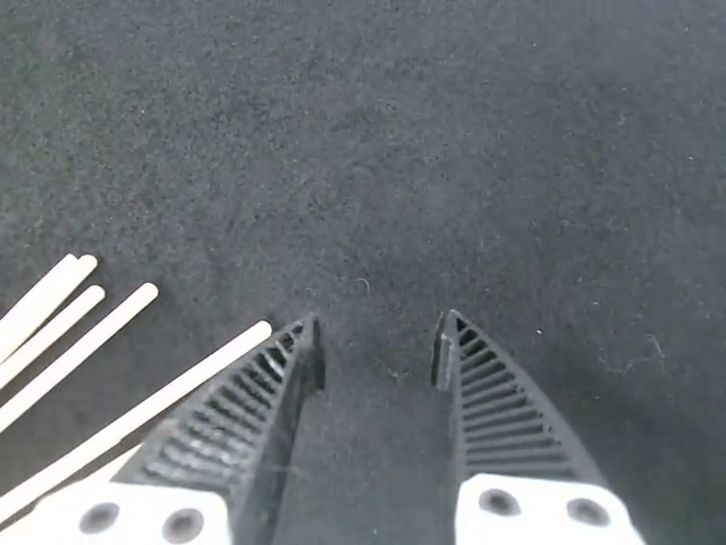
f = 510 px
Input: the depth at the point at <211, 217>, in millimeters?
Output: 189 millimeters.
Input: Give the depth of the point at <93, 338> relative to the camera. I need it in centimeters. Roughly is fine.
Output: 18 centimeters.
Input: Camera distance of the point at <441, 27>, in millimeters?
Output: 203 millimeters.
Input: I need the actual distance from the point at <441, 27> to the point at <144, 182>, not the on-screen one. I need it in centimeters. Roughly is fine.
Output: 13 centimeters.
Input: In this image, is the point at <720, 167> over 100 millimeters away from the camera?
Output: Yes.
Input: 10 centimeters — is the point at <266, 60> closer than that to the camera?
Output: No.
